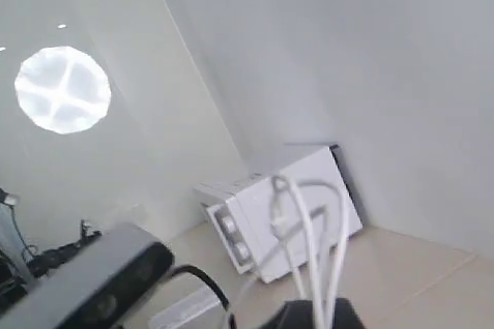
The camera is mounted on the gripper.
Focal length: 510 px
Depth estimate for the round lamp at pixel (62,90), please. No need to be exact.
196 cm

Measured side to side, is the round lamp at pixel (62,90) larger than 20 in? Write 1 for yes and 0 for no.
0

